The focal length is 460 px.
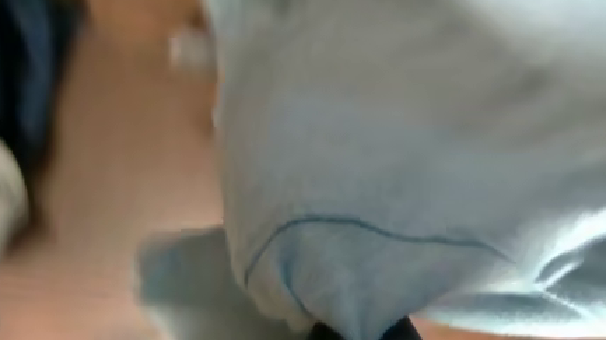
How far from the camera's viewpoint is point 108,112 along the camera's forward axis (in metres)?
0.327

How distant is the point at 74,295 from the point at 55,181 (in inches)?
3.14

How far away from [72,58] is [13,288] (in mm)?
159

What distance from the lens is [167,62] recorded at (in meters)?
0.327

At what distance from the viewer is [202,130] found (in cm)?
33.3

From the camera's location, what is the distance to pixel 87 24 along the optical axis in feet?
1.051

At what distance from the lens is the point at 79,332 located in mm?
337

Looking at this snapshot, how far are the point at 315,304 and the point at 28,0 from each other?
0.293 metres

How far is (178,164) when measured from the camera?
334 millimetres

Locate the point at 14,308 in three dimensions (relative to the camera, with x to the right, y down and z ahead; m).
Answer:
(-0.191, 0.092, 0.332)

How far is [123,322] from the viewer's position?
1.113 ft

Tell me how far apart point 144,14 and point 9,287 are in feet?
0.669

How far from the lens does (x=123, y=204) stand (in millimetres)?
333

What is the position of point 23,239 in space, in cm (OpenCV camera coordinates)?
(-18.4, 4.6, 32.9)

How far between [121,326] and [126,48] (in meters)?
0.194

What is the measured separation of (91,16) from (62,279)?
0.179 meters

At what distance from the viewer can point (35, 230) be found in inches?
12.96

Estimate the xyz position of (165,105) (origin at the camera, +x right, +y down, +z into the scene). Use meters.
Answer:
(-0.094, -0.045, 0.330)
